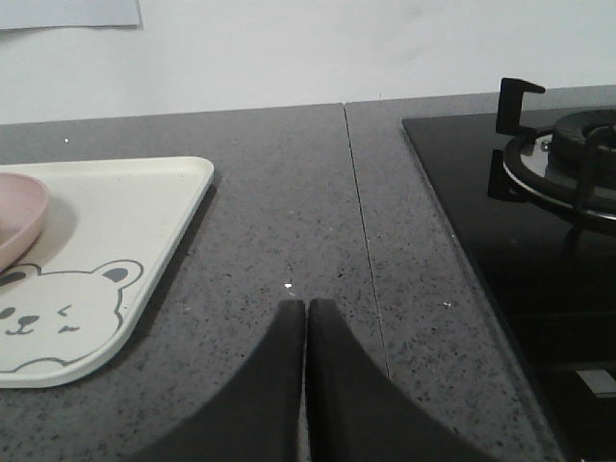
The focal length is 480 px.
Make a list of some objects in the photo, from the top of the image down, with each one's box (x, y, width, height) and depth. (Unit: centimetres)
white bear tray: [0, 157, 214, 231]; 36.6 cm
pink bowl: [0, 173, 49, 98]; 38.4 cm

